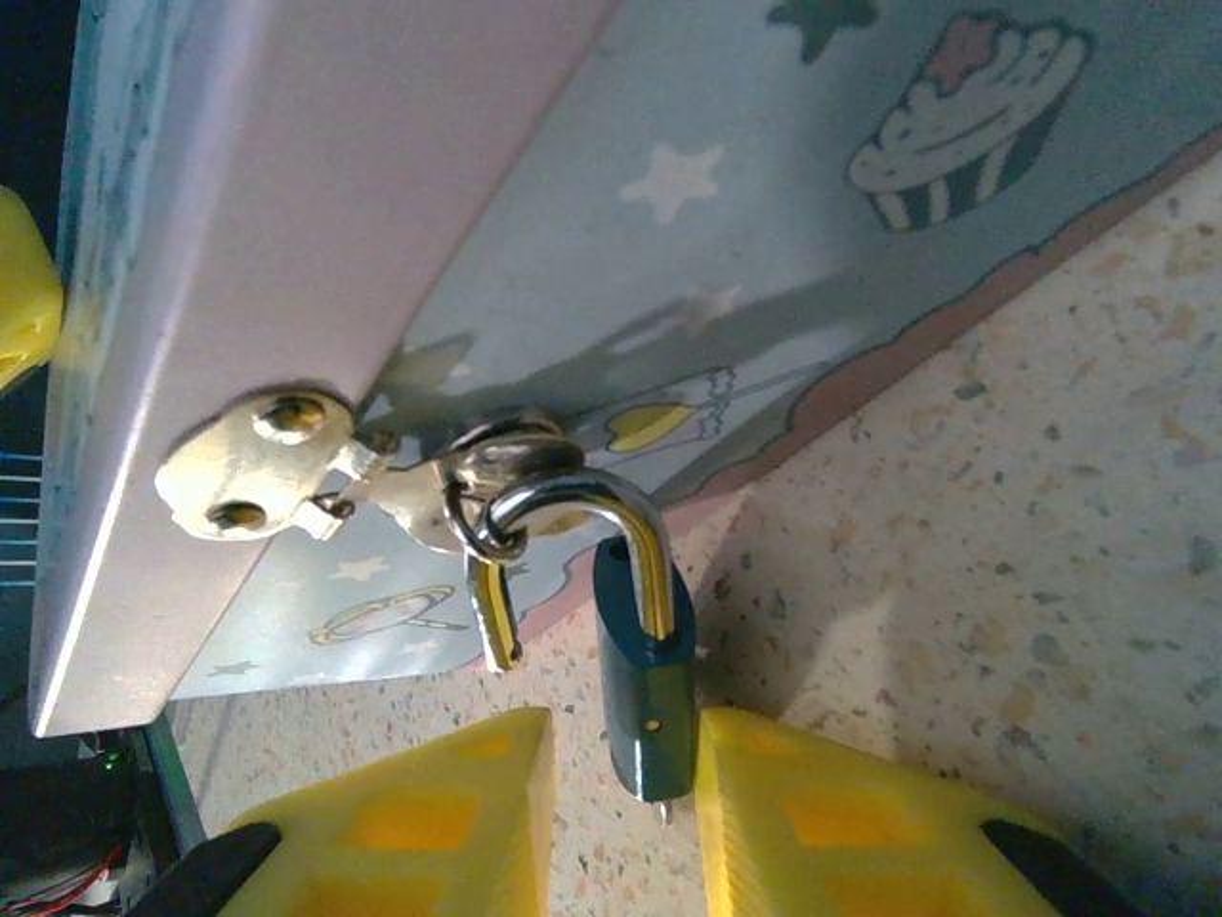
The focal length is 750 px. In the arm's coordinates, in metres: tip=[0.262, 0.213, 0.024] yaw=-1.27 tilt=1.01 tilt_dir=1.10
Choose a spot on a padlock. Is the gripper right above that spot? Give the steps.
Padlock: at (640, 698)
Spot straight below the gripper: (635, 742)
Error right in the image ≈ 0.005 m
Error up in the image ≈ 0.006 m
Image right, in the arm's axes = (cos(yaw), sin(yaw)) = (cos(-1.27), sin(-1.27)) = (0.296, -0.955)
Image up, in the arm's axes = (-sin(yaw), cos(yaw)) = (0.955, 0.296)
Move = error right * image right + error up * image up = 0.005 * (0.296, -0.955) + 0.006 * (0.955, 0.296) = (0.007, -0.003) m
Target = tip + move = (0.262, 0.213) + (0.007, -0.003) = (0.269, 0.210) m
Length of the move = sqrt(0.007^2 + (-0.003)^2) = 0.008 m
Lined up (within 0.02 m)? 0.008 < 0.02, so yes
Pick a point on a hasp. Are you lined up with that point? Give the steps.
Hasp: at (270, 461)
Spot straight below the gripper: (635, 742)
Error right in the image ≈ 0.009 m, after correcting for the viewing angle (in raw pixels, the point is left of the landing spot)
Error up in the image ≈ 0.030 m
Image right, in the arm's axes = (cos(yaw), sin(yaw)) = (cos(-1.27), sin(-1.27)) = (0.296, -0.955)
Image up, in the arm's axes = (-sin(yaw), cos(yaw)) = (0.955, 0.296)
Move = error right * image right + error up * image up = 0.009 * (0.296, -0.955) + 0.030 * (0.955, 0.296) = (0.031, 0.000) m
Target = tip + move = (0.262, 0.213) + (0.031, 0.000) = (0.293, 0.213) m
Length of the move = sqrt(0.031^2 + 0.000^2) = 0.031 m
Lined up (within 0.02 m)? 0.031 >= 0.02, so no
